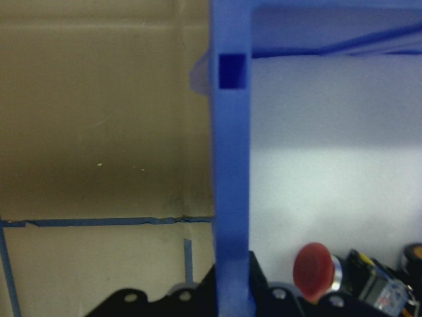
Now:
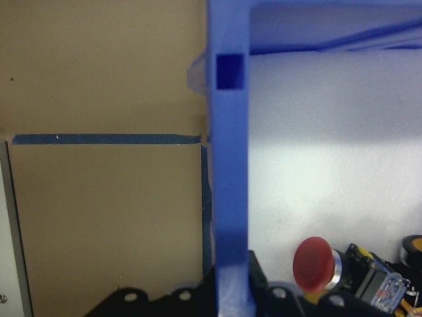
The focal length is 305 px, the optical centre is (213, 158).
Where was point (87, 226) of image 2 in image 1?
out of view
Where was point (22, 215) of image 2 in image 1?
out of view
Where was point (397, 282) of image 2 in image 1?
moved
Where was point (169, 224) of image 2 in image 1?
out of view
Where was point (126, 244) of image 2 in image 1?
out of view
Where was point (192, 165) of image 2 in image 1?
out of view
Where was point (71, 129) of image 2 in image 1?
out of view
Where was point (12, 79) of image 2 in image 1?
out of view
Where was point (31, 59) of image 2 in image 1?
out of view
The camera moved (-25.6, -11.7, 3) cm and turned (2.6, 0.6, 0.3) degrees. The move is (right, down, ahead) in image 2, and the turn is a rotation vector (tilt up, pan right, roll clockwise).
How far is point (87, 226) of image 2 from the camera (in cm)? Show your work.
Match in image 1: out of view, so can't triangulate
Depth ≈ 31.2 cm
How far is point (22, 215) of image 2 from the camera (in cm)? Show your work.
Match in image 1: out of view, so can't triangulate
Depth ≈ 30.8 cm
